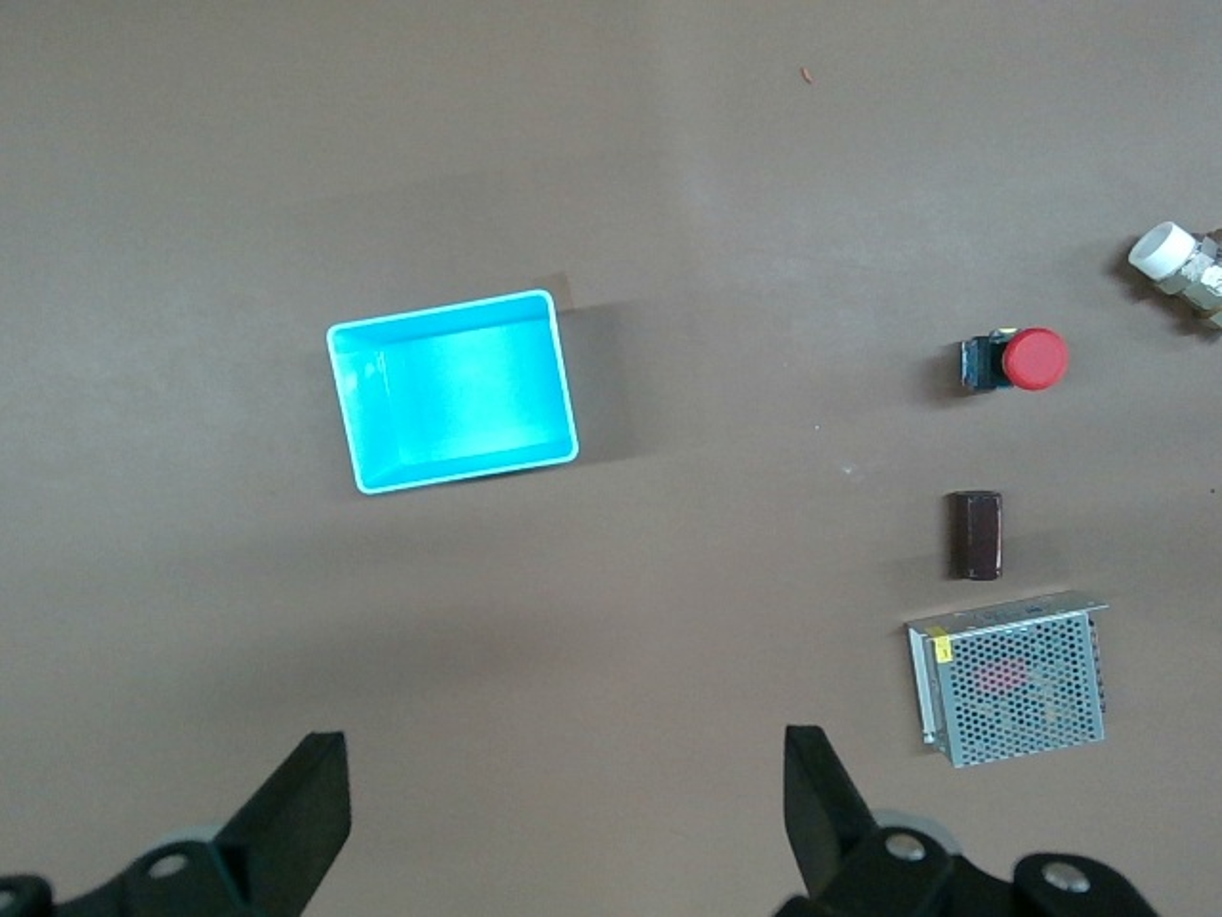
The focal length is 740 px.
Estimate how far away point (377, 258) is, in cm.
52.2
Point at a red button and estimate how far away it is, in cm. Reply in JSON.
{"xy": [1037, 352], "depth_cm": 45.1}
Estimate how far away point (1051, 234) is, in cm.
51.7
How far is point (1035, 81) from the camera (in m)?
0.505
